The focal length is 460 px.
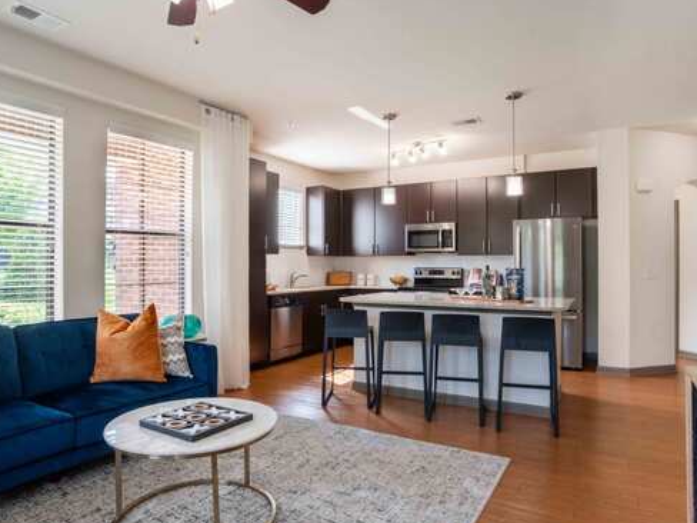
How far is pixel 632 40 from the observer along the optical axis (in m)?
3.15

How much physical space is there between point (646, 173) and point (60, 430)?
19.3 feet

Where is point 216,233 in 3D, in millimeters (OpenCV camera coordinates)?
(-1271, -266, 4407)

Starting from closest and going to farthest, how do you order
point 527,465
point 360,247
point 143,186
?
point 527,465 → point 143,186 → point 360,247

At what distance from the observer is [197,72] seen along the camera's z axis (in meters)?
3.64

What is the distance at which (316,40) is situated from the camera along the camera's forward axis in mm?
3108

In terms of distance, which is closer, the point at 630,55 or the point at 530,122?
the point at 630,55

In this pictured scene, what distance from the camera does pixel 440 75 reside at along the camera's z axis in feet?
12.2

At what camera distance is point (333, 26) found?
9.59 feet

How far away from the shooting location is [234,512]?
2265mm

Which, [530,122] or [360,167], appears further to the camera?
[360,167]

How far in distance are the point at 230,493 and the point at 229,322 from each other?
7.26 ft

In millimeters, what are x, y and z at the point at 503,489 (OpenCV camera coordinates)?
(857, 1262, 2545)

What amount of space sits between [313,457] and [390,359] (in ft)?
5.37

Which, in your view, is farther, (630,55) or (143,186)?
(143,186)

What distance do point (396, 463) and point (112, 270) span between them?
2678mm

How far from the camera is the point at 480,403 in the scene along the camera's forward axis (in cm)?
361

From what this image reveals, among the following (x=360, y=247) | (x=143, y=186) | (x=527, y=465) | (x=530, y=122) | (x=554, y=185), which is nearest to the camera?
(x=527, y=465)

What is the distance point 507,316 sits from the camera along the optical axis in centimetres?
370

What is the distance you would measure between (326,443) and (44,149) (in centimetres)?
292

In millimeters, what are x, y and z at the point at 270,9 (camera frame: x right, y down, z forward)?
(-463, -1494, 2747)

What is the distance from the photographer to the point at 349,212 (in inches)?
288

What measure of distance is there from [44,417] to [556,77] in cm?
423
